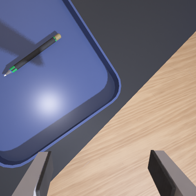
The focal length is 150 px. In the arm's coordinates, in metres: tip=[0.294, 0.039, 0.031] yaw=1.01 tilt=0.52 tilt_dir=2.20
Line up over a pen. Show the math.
Pen: pixel (33, 54)
Where the gripper would land: (79, 138)
Error right in the image ≈ -0.063 m
Error up in the image ≈ 0.113 m
Image right, in the arm's axes = (cos(yaw), sin(yaw)) = (cos(1.01), sin(1.01)) = (0.532, 0.847)
Image up, in the arm's axes = (-sin(yaw), cos(yaw)) = (-0.847, 0.532)
Move = error right * image right + error up * image up = -0.063 * (0.532, 0.847) + 0.113 * (-0.847, 0.532) = (-0.129, 0.007) m
Target = tip + move = (0.294, 0.039) + (-0.129, 0.007) = (0.165, 0.046) m
Length of the move = sqrt((-0.129)^2 + 0.007^2) = 0.129 m
Lined up already (within 0.02 m)? 0.129 >= 0.02, so no
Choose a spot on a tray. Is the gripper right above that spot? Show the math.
Tray: pixel (36, 87)
Where the gripper would land: (79, 138)
Error right in the image ≈ -0.058 m
Error up in the image ≈ 0.070 m
Image right, in the arm's axes = (cos(yaw), sin(yaw)) = (cos(1.01), sin(1.01)) = (0.532, 0.847)
Image up, in the arm's axes = (-sin(yaw), cos(yaw)) = (-0.847, 0.532)
Move = error right * image right + error up * image up = -0.058 * (0.532, 0.847) + 0.070 * (-0.847, 0.532) = (-0.090, -0.012) m
Target = tip + move = (0.294, 0.039) + (-0.090, -0.012) = (0.204, 0.027) m
Length of the move = sqrt((-0.090)^2 + (-0.012)^2) = 0.091 m
Lined up (within 0.02 m)? 0.091 >= 0.02, so no
